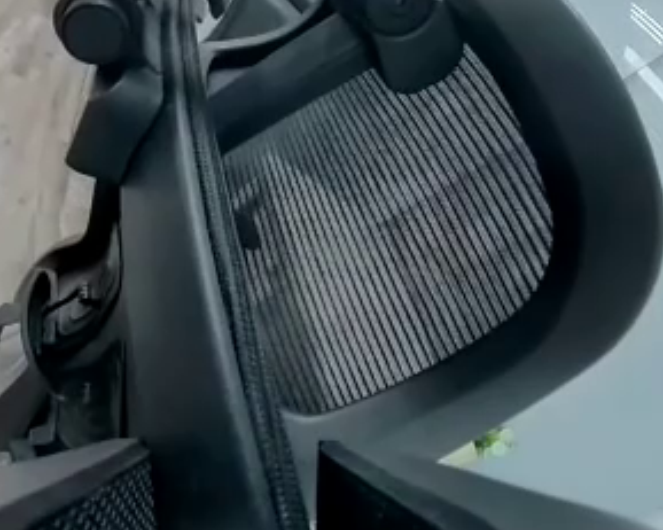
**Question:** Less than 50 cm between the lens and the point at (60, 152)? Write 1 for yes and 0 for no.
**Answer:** 0

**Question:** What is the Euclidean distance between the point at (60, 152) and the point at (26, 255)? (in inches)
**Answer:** 19.0 in

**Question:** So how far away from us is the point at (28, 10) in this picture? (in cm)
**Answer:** 111.8 cm

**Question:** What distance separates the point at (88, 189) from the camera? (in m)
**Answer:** 1.053 m

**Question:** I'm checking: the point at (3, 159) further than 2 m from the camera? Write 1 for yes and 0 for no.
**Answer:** 0

